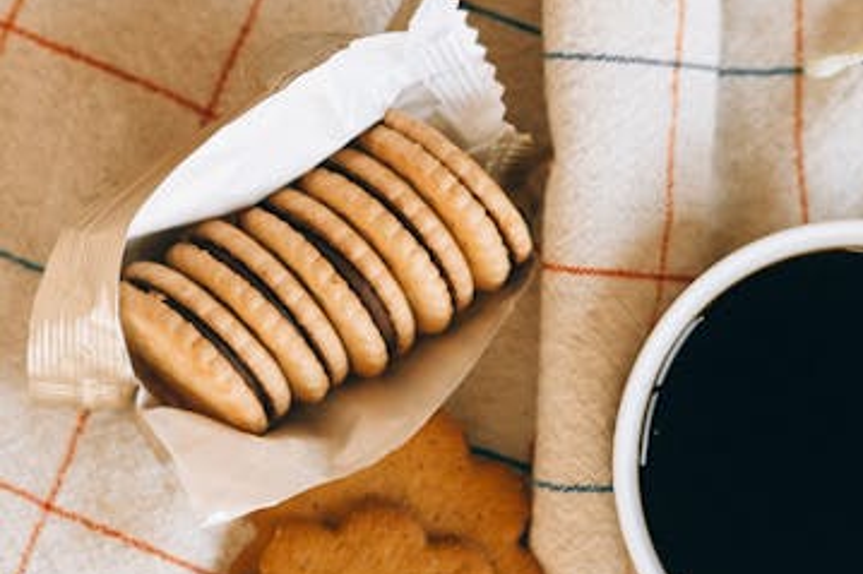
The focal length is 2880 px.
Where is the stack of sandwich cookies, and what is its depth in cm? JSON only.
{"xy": [323, 274], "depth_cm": 55.6}
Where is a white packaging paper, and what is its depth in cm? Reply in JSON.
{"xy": [239, 178], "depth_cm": 56.8}
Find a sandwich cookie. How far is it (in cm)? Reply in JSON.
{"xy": [200, 349], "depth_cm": 54.6}
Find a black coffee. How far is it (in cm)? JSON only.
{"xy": [856, 467], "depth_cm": 57.6}
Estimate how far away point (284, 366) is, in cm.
55.7
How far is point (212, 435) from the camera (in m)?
0.553
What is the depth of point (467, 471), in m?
0.605
